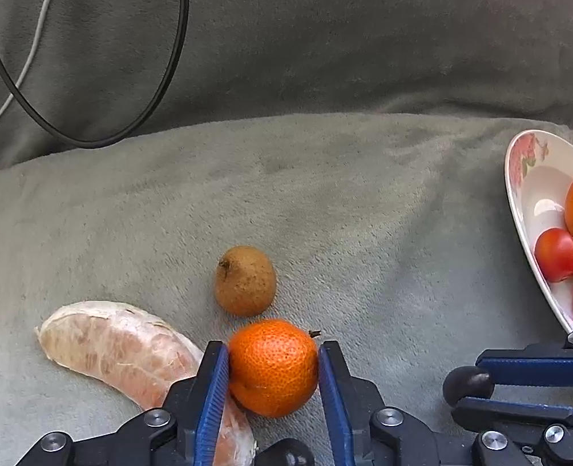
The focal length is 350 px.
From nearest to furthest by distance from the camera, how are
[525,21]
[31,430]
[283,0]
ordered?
[31,430]
[283,0]
[525,21]

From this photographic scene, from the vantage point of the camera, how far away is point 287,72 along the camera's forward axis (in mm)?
210

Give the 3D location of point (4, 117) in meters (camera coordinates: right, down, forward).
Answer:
(-0.176, -0.078, 0.161)

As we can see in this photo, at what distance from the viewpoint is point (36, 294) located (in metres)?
0.139

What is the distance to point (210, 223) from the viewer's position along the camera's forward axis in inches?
6.68

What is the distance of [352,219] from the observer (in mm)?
182

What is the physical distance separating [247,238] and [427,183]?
0.112 meters

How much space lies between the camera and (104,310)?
123 mm

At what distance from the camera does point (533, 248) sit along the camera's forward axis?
0.597 ft

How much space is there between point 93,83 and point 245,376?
0.179 meters

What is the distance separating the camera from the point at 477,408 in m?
0.107

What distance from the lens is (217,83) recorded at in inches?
7.93

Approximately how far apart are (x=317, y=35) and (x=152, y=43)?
0.312 feet

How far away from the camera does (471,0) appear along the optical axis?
17.1 cm

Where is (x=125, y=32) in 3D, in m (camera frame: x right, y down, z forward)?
(-0.083, -0.108, 0.150)

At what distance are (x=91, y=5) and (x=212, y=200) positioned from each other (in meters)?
0.124

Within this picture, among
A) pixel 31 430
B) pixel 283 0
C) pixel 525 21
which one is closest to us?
pixel 31 430

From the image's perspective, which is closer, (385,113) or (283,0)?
(283,0)

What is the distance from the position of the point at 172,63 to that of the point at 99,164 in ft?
0.294

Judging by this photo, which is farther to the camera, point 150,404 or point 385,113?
point 385,113

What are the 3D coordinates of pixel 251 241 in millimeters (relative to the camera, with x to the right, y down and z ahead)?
(-17, 4, 169)

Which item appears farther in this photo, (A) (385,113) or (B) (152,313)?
(A) (385,113)

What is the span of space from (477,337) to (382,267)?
6.6 cm
